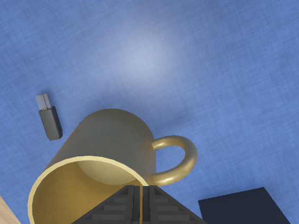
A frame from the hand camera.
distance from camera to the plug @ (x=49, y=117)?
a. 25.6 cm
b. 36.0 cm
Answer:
a. 25.6 cm
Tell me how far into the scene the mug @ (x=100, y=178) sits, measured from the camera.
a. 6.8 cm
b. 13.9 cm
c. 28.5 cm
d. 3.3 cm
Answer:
c. 28.5 cm
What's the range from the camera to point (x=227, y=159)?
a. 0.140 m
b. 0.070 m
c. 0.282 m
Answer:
c. 0.282 m
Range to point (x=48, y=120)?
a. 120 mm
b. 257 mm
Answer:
b. 257 mm
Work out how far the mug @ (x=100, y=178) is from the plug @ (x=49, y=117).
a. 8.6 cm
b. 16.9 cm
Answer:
a. 8.6 cm
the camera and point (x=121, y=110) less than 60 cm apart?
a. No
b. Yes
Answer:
b. Yes
